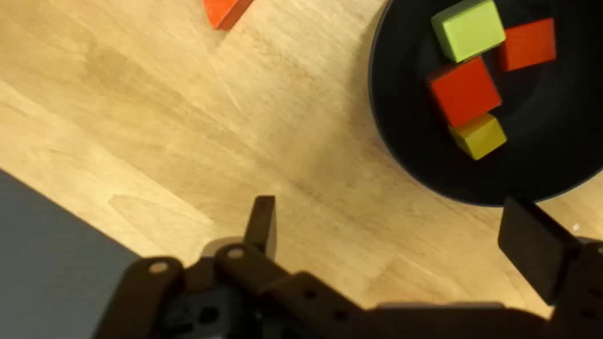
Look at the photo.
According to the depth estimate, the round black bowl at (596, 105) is 27.4 centimeters from the camera.
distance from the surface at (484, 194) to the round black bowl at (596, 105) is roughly 9.5 centimeters
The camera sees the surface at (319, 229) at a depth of 35.8 centimeters.
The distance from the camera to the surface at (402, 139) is 28.2 centimeters.
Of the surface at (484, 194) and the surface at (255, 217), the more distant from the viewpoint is the surface at (484, 194).
